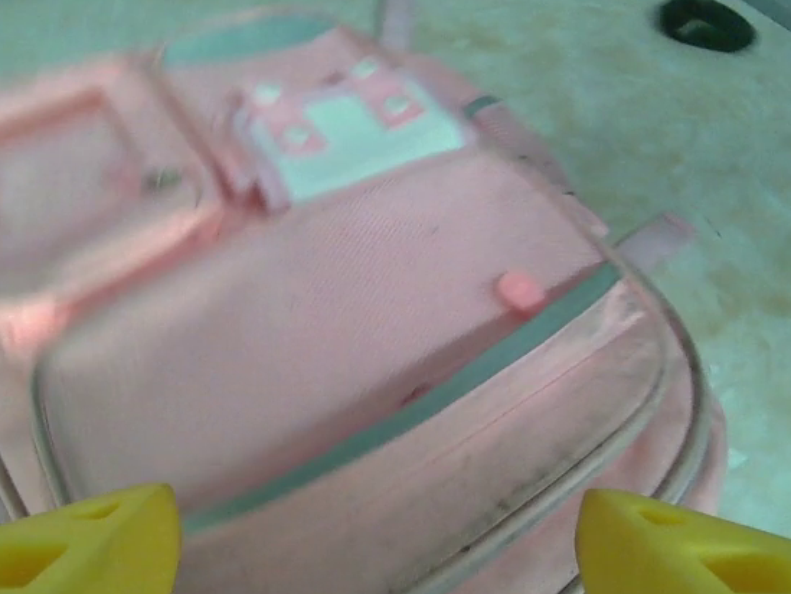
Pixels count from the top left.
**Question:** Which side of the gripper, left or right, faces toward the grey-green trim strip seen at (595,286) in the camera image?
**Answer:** Right.

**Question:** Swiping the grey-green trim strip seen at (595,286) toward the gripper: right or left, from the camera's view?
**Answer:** Left.

